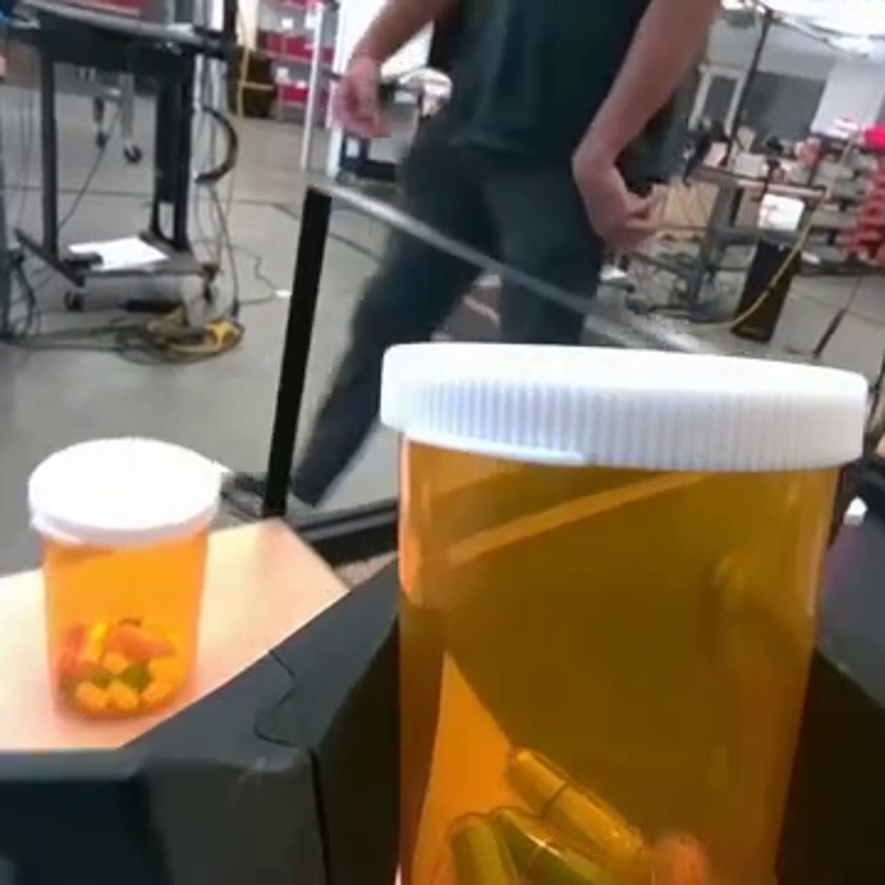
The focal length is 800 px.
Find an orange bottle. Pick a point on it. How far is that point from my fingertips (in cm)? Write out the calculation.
Where the fingertips would meet: at (570, 588), depth ≈ 11.0 cm
Orange bottle: at (618, 645), depth ≈ 7.3 cm
Forward = object depth - fingertip depth = 7.3 - 11.0 = -3.7 cm
Right of the fingertips ≈ 0.1 cm
Down from the fingertips ≈ -0.1 cm
Total distance = √(forward² + right² + down²) = √((-3.7)² + 0.1² + (-0.1)²) = 3.7 cm
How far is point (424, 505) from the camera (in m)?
0.080
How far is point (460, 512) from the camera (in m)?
0.076
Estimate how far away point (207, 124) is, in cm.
312.0
